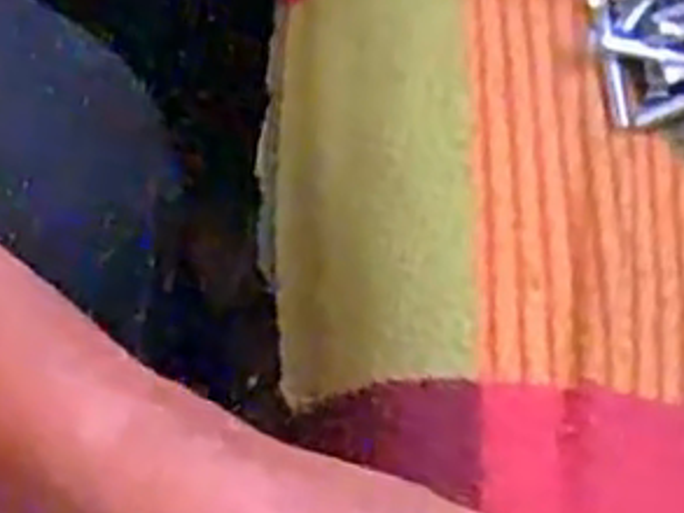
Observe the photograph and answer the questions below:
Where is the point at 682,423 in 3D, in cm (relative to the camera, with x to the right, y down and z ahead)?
(10.7, 5.2, 44.7)

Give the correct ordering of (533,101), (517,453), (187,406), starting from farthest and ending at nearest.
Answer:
(533,101) > (517,453) > (187,406)

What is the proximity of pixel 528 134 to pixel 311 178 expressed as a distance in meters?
0.081

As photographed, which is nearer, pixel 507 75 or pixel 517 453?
pixel 517 453

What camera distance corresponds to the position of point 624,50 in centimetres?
50.6

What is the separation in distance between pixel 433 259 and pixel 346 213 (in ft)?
0.136

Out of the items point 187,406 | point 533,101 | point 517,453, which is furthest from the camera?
point 533,101

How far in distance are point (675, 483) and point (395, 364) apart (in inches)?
3.67

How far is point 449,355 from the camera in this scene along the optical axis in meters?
0.448

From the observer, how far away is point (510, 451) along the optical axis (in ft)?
1.423

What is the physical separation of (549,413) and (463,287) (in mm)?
50

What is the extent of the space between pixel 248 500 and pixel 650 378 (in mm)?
192

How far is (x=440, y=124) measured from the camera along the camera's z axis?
48.2 centimetres

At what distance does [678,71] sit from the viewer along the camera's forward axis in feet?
1.653

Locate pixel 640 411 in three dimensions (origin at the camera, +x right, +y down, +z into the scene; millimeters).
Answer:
(94, 48, 444)

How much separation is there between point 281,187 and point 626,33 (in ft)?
0.457

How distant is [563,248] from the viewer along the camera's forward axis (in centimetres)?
46.4

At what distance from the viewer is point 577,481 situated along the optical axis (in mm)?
430

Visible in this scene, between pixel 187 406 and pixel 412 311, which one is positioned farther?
pixel 412 311

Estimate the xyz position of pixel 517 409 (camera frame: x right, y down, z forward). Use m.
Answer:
(0.054, 0.047, 0.438)

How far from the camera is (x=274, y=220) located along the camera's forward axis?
0.507 m

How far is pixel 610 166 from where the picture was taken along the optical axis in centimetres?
48.0
